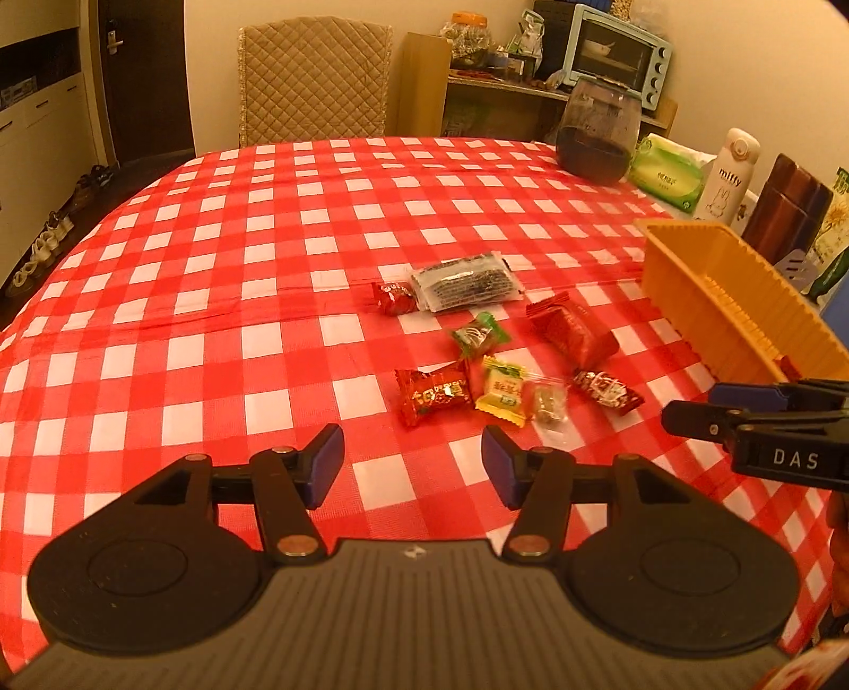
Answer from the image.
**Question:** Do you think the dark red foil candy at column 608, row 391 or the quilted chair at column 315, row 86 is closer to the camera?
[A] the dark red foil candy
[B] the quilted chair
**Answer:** [A] the dark red foil candy

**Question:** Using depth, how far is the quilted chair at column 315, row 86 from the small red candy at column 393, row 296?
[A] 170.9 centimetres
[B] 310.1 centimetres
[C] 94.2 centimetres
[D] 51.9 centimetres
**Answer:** [C] 94.2 centimetres

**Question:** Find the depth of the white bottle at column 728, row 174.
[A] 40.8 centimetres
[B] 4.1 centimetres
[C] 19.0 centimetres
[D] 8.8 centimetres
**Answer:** [A] 40.8 centimetres

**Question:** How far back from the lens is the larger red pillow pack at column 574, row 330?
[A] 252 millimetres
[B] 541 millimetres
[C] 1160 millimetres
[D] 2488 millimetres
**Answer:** [A] 252 millimetres

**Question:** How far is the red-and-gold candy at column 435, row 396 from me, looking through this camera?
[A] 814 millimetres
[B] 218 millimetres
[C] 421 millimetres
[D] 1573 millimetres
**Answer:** [B] 218 millimetres

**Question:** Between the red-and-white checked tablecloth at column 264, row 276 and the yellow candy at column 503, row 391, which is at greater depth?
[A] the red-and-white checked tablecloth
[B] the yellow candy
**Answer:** [A] the red-and-white checked tablecloth

